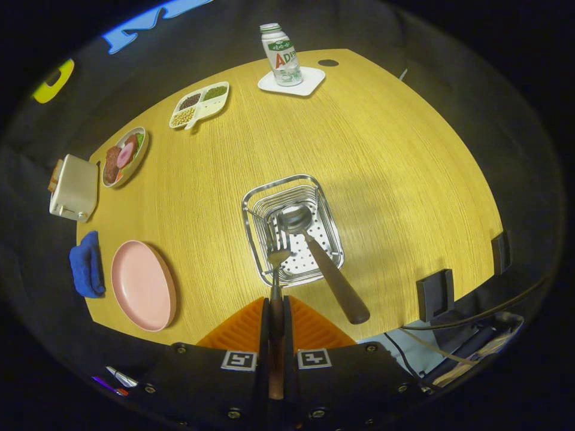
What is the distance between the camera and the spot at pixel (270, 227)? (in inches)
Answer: 10.3 inches.
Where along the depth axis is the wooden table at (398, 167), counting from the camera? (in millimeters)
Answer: 260 millimeters.
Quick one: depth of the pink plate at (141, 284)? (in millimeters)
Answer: 281 millimeters.
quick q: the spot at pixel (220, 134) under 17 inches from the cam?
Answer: Yes.
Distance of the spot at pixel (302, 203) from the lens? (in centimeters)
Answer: 26.1 centimeters.
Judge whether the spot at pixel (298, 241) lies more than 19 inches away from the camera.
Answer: No.
